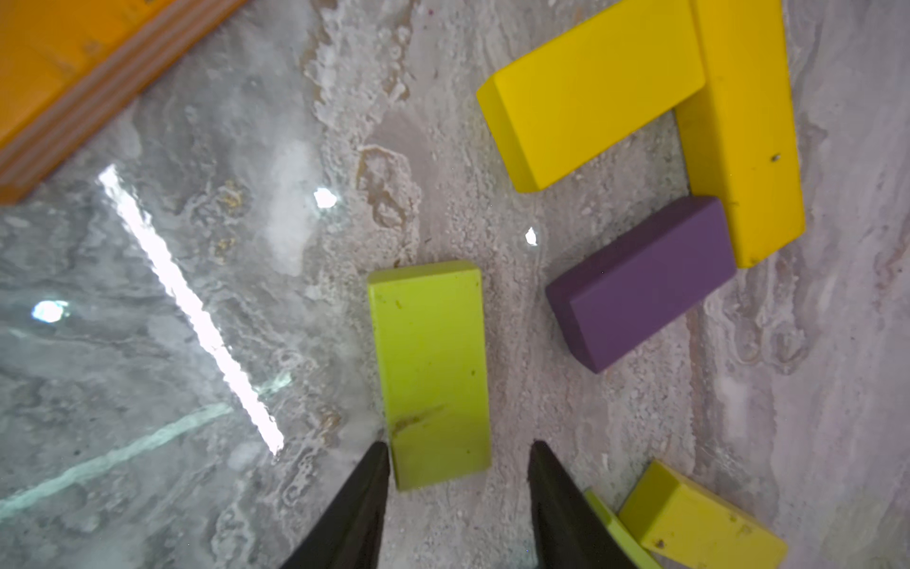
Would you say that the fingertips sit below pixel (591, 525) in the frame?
No
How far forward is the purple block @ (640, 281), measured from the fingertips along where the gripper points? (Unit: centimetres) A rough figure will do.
3 centimetres
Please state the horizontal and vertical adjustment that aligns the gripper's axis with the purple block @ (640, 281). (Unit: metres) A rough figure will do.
Right: 0.06 metres / up: 0.04 metres
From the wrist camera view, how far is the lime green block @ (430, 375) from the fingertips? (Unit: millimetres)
28 millimetres
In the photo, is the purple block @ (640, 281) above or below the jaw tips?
Above
